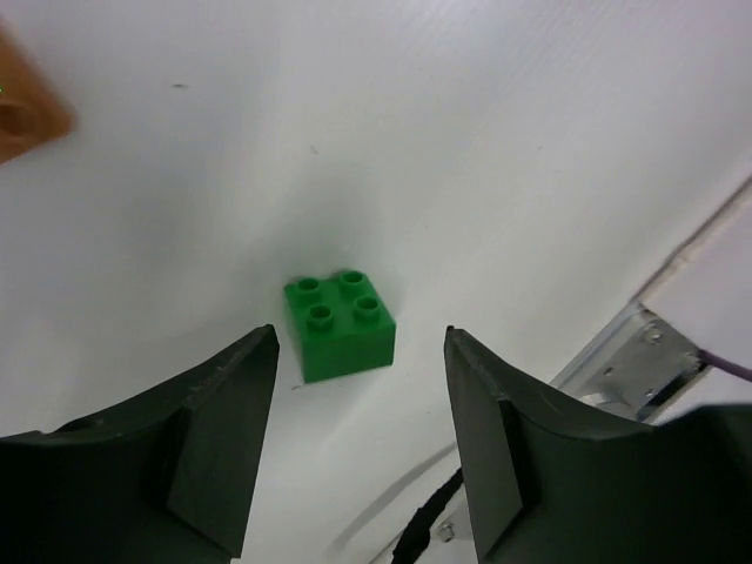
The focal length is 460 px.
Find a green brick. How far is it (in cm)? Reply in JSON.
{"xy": [340, 323], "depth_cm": 14.9}
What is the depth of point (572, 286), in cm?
21.8
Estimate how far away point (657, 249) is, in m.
0.225
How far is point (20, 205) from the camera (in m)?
0.119
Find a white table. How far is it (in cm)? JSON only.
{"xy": [470, 142], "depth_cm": 15.5}
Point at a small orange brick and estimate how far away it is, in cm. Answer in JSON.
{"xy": [24, 112], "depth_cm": 10.2}
